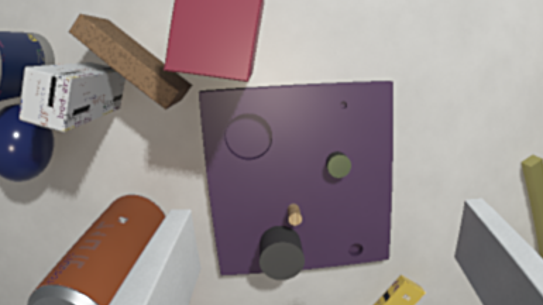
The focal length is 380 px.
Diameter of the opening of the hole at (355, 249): 0.01 m
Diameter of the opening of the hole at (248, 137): 0.03 m
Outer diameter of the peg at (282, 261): 0.03 m
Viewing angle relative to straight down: 15 degrees
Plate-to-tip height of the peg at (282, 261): 0.03 m
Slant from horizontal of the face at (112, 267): 90 degrees
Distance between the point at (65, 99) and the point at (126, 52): 0.05 m
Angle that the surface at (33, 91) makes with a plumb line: 90 degrees
